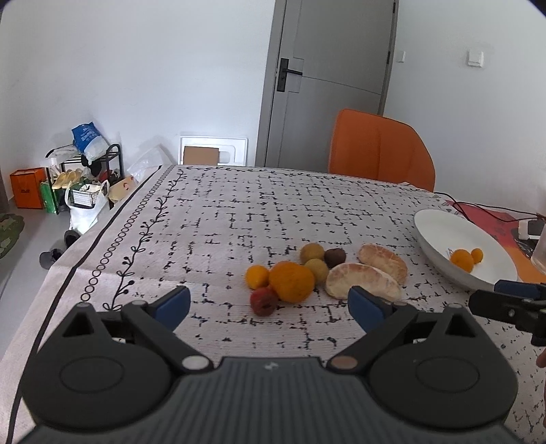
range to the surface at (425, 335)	8 cm
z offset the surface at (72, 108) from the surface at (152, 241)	104 cm
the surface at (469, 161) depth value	88 cm
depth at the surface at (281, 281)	21 cm
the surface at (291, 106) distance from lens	156 cm
